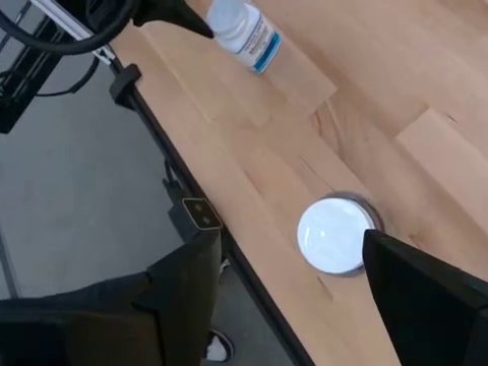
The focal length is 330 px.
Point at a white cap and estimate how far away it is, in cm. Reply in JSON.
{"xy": [336, 220], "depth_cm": 21.5}
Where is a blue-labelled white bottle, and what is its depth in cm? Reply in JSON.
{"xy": [248, 37], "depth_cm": 33.3}
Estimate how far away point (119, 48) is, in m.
0.51
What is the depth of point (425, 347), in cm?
7.3
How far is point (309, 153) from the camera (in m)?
0.35
